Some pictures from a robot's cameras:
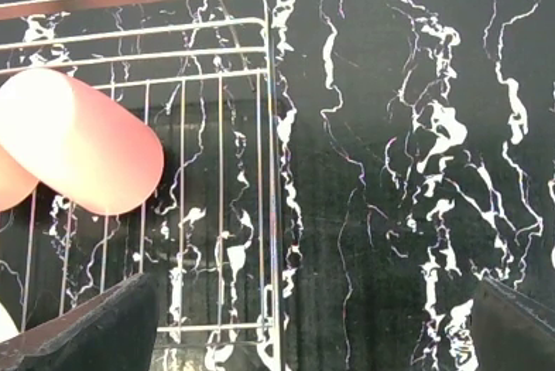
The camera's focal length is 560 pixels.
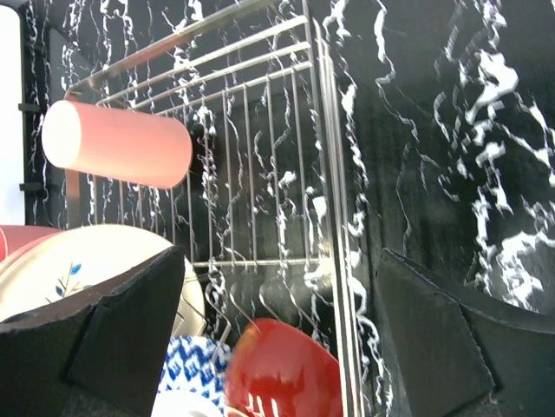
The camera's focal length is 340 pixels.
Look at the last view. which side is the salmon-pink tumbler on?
Left
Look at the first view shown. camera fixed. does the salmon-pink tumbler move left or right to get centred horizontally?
Right
